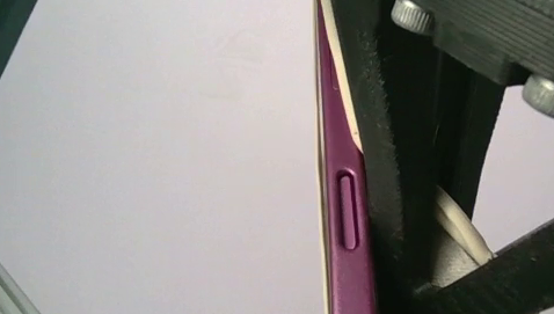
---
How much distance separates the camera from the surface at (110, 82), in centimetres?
58.3
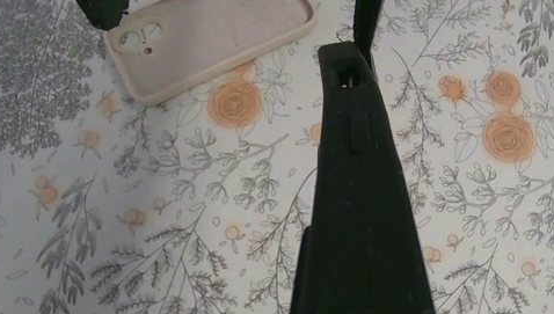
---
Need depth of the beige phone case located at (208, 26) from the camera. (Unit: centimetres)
40.2
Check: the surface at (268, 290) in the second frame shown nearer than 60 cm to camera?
Yes.
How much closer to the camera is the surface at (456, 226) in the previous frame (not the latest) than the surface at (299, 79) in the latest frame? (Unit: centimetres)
29.6
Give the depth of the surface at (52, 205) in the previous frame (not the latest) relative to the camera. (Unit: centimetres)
65.6
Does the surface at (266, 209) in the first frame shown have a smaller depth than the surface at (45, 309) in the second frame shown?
No.
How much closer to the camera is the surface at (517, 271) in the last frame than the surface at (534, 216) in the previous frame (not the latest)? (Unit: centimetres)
9.0
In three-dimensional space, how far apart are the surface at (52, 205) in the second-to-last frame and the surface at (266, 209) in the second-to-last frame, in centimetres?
29.9
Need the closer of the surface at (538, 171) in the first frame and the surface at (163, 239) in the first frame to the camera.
surface at (538, 171) in the first frame
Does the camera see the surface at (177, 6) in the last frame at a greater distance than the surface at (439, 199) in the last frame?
Yes.
